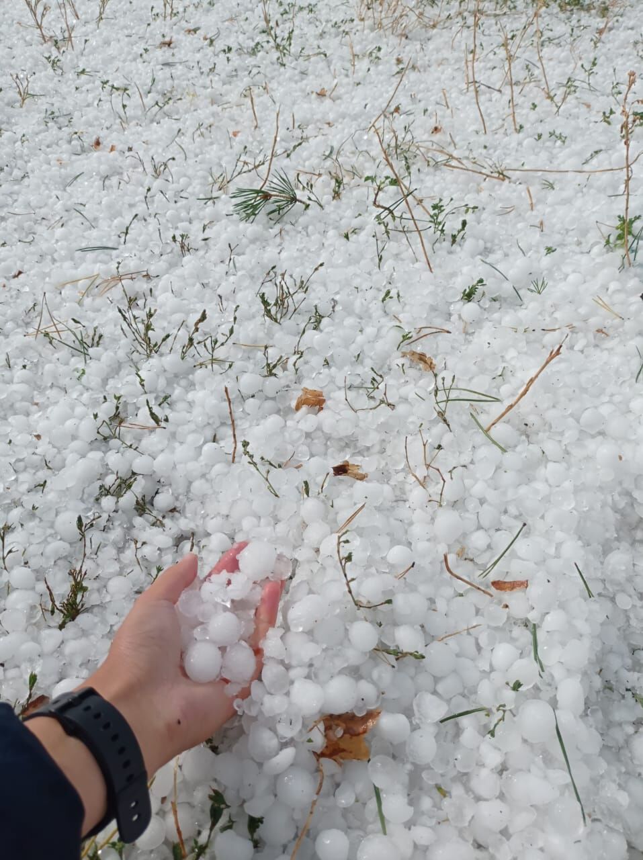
<question>Can u tell how long the brown twig at (627, 165) is
Measure in cm.</question>
<answer>I'd put the brown twig at (627, 165) at 19.3 centimetres.</answer>
<question>Could a parallel gripper set to 8 centimetres close around the yellow leaf fragment at (347, 736)? Write 1 for yes and 0 for no.</question>
<answer>1</answer>
<question>Next: the brown twig at (627, 165) or the yellow leaf fragment at (347, 736), which is closer to the camera?</question>
<answer>The yellow leaf fragment is closer to the camera.</answer>
<question>Grasp planning: width of the black wristwatch, in cm?</question>
<answer>Maybe 2.5 centimetres.</answer>
<question>What is the direct line distance between the black wristwatch at (107, 756) and the brown twig at (627, 165), in cm?</question>
<answer>About 67.1 centimetres.</answer>
